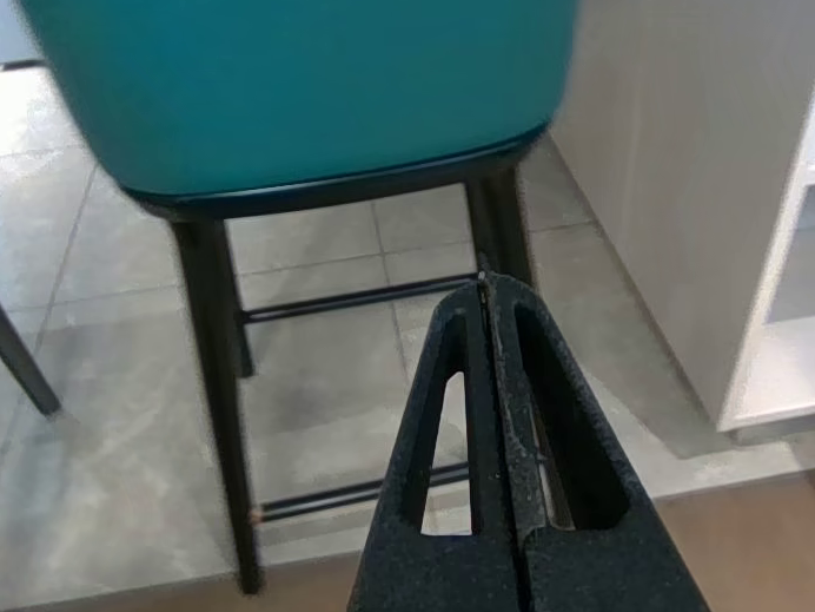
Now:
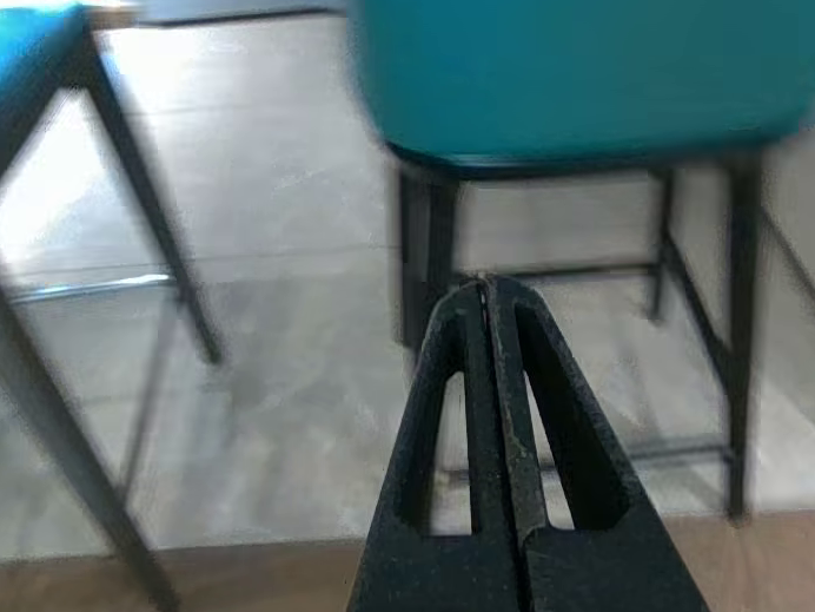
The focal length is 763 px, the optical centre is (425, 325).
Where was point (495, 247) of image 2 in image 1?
[344, 269]
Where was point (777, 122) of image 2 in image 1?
[497, 139]
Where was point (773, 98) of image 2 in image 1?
[483, 117]
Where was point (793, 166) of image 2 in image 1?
[609, 174]
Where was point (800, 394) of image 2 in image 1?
[630, 395]
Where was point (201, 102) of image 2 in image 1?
[48, 143]
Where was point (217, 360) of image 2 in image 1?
[49, 409]
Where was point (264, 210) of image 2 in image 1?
[108, 250]
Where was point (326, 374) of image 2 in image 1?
[165, 414]
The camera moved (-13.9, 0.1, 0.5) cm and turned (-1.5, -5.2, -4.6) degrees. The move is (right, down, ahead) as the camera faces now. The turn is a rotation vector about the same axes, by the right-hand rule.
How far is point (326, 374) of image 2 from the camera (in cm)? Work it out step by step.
In image 1: (165, 414)
Lens distortion: small
With the camera's turn undone = (165, 414) rotated by (1.5, 5.2, 4.6) degrees = (235, 374)
Parallax in x = 235 - 326 = -91 px
Pixels from centre = 235 - 425 = -190 px
Depth = (focal length * move right - pixels from centre * move ahead) / parallax = (763 * (-13.9) - (-190) * 0.5) / (-91) = (-10605.7 - (-95)) / (-91) = -10510.7 / (-91) = 115.5 cm
